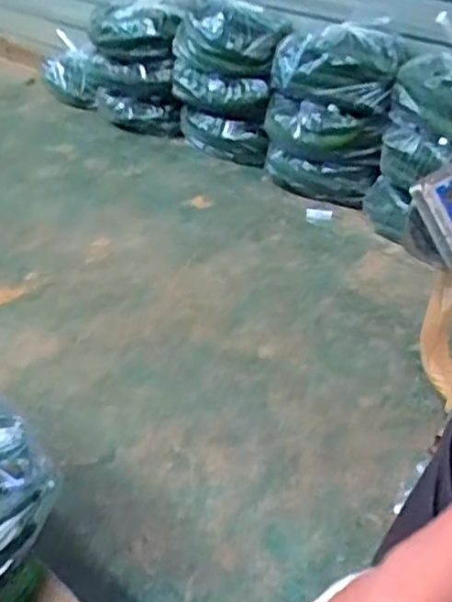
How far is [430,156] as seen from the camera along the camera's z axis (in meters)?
1.504

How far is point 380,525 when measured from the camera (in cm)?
95.0

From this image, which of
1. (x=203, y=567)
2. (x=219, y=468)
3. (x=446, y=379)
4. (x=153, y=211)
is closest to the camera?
(x=203, y=567)

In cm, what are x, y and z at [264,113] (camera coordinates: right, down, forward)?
(10.3, -50.2, 180.6)

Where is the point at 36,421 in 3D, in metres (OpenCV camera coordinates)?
(-0.321, 0.205, 1.125)

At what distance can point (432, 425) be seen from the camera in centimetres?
115.1

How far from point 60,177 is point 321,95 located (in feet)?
2.473

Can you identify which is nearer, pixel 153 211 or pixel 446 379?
pixel 446 379

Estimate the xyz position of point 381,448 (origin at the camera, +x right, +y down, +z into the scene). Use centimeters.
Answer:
(25.6, 24.2, 110.1)

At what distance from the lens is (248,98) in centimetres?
180.3

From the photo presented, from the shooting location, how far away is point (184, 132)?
2061mm

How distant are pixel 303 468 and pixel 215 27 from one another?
117.6cm

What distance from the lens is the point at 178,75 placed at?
186.6cm

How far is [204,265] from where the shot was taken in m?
1.511

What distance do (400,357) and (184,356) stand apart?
40.3cm

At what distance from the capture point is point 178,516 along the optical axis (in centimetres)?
96.0

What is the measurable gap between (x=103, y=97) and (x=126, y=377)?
129.2 centimetres

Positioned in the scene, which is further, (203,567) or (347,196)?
(347,196)

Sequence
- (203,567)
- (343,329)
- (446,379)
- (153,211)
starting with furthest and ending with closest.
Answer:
(153,211)
(343,329)
(446,379)
(203,567)

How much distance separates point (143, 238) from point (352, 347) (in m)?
0.594

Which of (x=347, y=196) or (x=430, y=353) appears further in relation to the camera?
(x=347, y=196)

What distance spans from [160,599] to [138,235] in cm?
94.8

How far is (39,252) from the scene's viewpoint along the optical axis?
152.5 cm
